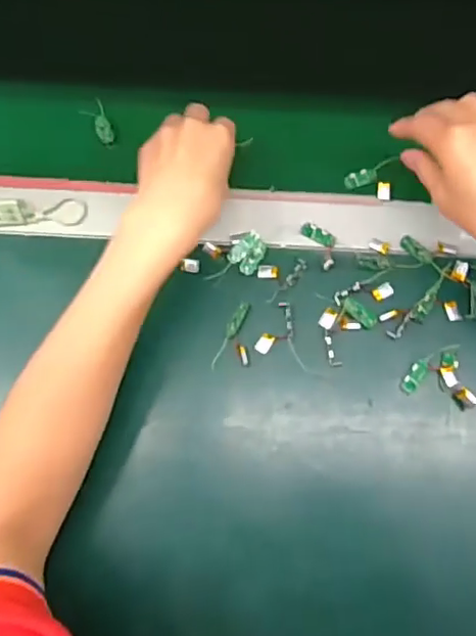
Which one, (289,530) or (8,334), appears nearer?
(289,530)

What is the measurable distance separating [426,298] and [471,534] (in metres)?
0.166

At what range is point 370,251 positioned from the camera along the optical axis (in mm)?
456

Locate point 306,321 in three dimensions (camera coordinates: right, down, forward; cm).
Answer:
(5.4, 0.0, 44.9)

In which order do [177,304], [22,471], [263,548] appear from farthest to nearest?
[177,304] → [263,548] → [22,471]

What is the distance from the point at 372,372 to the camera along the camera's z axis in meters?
0.438

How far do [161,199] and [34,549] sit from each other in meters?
0.225

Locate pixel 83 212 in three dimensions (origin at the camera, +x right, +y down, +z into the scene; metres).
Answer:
(-0.123, -0.090, 0.497)

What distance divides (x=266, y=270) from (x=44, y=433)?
0.187 m

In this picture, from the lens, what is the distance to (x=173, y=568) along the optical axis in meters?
0.427

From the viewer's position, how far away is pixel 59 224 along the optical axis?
0.498 metres

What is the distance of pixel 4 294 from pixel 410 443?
32.4cm

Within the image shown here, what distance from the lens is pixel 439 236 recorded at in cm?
45.4

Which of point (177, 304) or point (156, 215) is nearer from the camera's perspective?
point (156, 215)

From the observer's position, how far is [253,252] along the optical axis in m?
0.464

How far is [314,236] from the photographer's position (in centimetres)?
46.5

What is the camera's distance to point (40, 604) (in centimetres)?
34.4

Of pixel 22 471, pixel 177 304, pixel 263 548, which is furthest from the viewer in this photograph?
pixel 177 304

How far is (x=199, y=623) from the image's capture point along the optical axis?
416mm

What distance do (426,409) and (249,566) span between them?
0.159 meters

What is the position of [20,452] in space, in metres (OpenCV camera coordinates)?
(-0.124, 0.075, 0.386)

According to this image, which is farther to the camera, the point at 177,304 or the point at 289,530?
the point at 177,304

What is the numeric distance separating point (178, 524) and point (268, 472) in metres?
0.068
